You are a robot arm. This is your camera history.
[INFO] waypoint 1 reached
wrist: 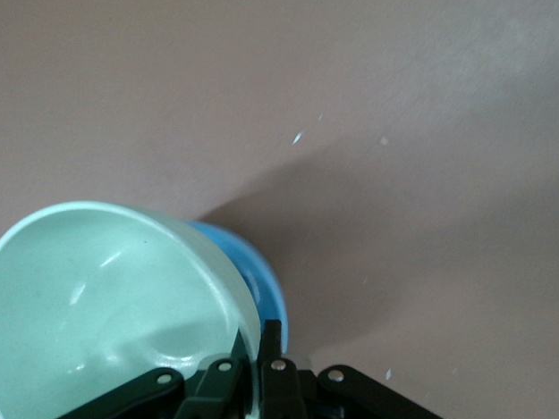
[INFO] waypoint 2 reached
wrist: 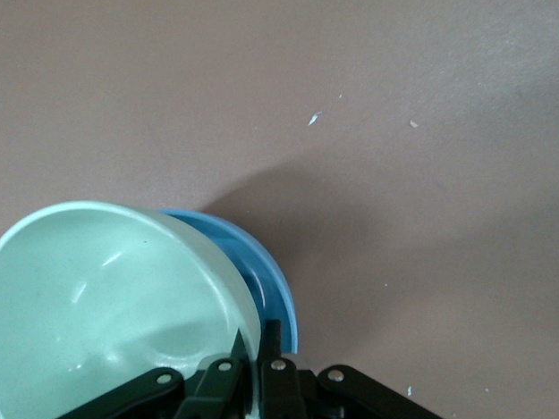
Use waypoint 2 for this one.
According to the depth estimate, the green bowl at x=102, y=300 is 17.6 centimeters from the camera.
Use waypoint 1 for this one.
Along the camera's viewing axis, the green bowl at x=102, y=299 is 17.4 centimeters out.
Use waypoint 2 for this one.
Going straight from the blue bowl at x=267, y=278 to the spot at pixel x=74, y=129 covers 17.2 centimeters.
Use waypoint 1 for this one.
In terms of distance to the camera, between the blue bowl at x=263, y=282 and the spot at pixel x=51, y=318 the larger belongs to the blue bowl at x=263, y=282.
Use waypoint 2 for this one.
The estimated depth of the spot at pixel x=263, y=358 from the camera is 12.4 centimeters.
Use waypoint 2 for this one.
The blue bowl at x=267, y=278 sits 20.5 centimeters from the camera.
